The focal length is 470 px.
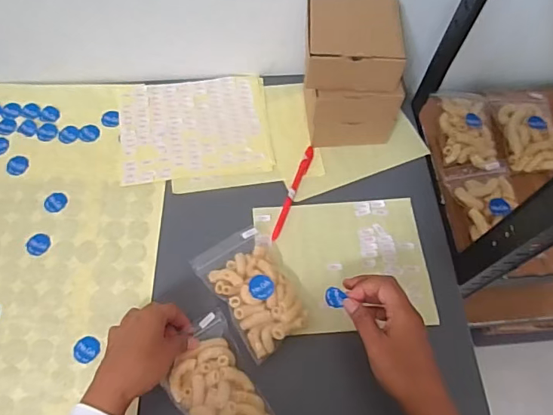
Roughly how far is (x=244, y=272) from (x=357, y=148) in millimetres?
238

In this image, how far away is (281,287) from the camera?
1.775ft

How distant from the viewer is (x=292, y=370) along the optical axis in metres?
0.593

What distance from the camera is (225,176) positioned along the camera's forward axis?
2.062ft

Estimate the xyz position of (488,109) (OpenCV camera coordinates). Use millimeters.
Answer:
(310, -145, 693)

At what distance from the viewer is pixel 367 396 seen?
0.566 meters

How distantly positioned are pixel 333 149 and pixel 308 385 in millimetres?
306

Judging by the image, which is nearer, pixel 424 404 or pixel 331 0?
pixel 424 404

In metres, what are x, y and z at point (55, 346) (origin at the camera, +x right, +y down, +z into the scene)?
(-0.248, 0.156, 0.522)

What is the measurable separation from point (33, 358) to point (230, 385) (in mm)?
223

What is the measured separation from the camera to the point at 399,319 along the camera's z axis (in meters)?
0.456

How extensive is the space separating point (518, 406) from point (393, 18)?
169.5 centimetres

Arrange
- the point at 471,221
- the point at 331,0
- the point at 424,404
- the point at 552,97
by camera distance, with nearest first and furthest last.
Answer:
the point at 424,404 → the point at 331,0 → the point at 471,221 → the point at 552,97

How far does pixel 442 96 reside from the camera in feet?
2.305

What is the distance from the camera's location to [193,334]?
0.521 m

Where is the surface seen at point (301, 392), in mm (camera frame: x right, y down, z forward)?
(30, 228, 590)

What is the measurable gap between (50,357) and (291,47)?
509 mm

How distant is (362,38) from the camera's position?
586 mm

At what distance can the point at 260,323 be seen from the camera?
0.523 metres

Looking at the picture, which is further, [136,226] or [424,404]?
[136,226]

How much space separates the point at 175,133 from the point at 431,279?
38.6 centimetres

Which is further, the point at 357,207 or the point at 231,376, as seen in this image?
the point at 357,207

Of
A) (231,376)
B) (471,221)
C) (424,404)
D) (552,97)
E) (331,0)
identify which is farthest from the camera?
(552,97)
